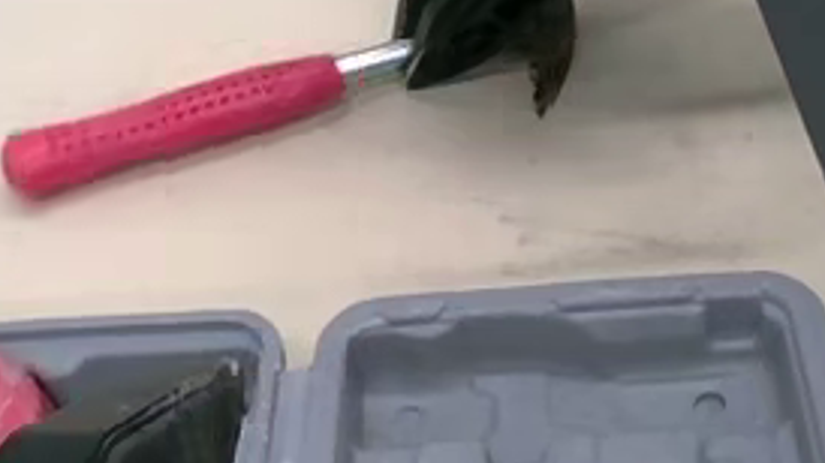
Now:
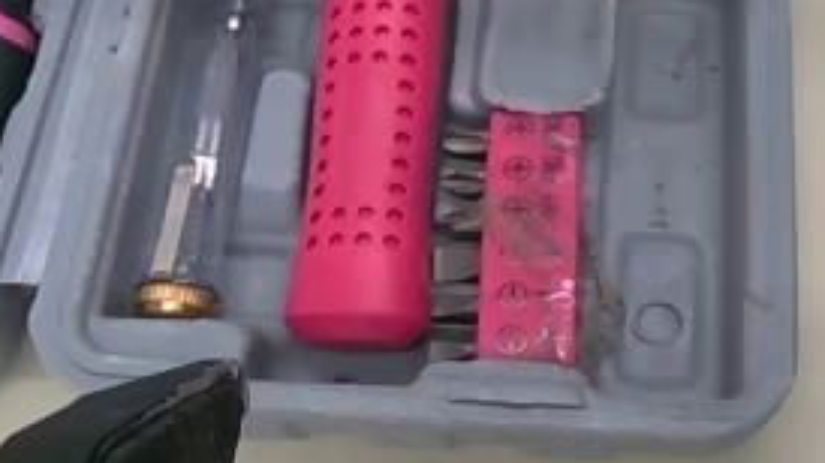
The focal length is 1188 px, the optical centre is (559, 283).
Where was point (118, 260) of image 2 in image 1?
out of view
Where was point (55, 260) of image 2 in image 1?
out of view
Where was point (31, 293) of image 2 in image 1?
out of view
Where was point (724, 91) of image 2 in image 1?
out of view
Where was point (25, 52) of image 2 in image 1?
out of view
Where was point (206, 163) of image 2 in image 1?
out of view
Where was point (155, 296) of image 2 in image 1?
out of view
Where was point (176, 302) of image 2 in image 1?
out of view
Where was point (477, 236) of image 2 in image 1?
out of view
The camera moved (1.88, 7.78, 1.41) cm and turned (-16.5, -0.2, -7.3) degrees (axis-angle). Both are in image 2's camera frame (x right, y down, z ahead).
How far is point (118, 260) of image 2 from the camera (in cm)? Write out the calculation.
Same point in image 1: out of view, so can't triangulate
Depth ~ 19.0 cm
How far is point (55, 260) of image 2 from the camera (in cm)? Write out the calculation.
Same point in image 1: out of view, so can't triangulate
Depth ~ 18.5 cm
